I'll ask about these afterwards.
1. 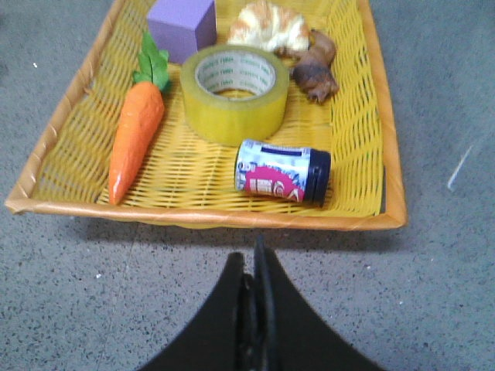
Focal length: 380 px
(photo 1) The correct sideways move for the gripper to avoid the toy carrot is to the right.
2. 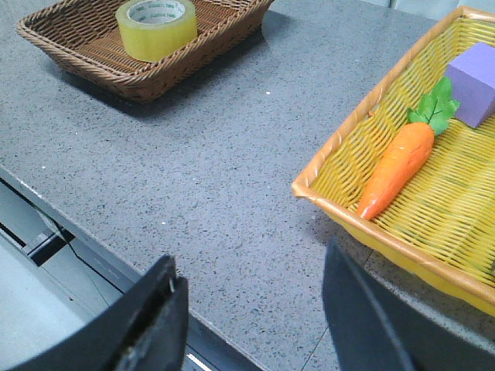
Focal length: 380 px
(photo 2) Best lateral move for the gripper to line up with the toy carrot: right.
